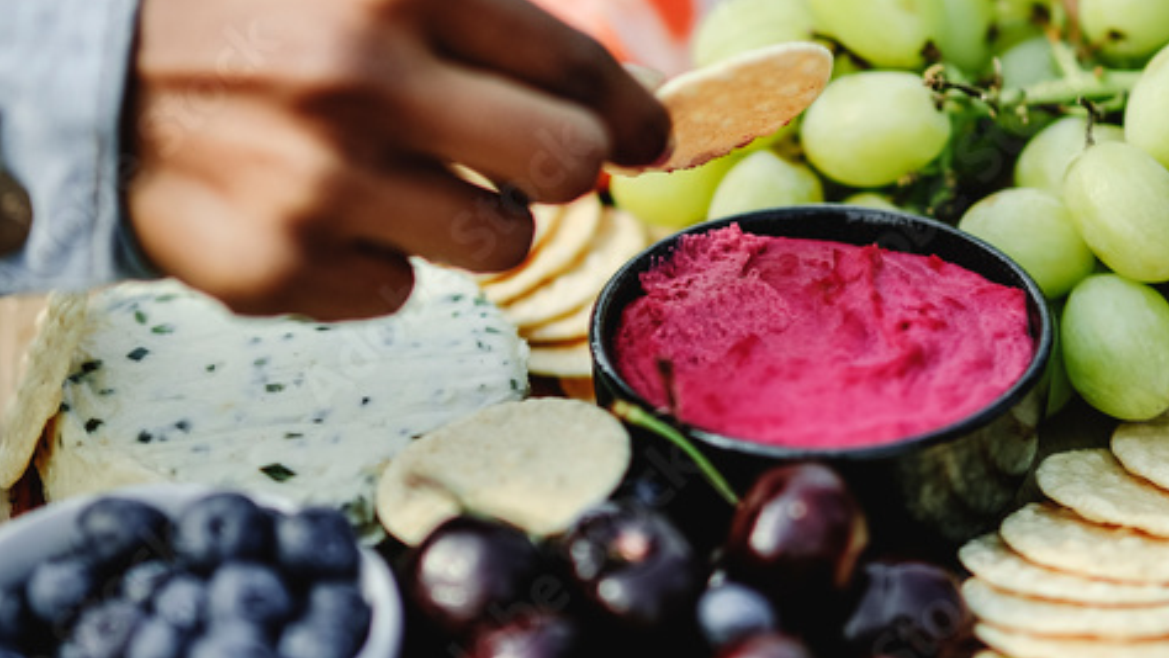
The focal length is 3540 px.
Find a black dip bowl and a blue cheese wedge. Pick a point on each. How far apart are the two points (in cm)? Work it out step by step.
Black dip bowl: at (896, 469), depth ≈ 68.1 cm
Blue cheese wedge: at (247, 393), depth ≈ 72.9 cm
Offset across the image ≈ 13.2 cm
Depth offset = 72.9 − 68.1 = 4.8 cm
Total distance = √(offset across the image² + depth offset²) = √(13.2² + 4.8²) = 14.0 cm
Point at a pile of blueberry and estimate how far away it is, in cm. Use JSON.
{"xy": [173, 614], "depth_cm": 63.1}
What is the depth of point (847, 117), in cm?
75.6
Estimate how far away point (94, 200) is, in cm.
64.6
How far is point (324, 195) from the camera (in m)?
0.64
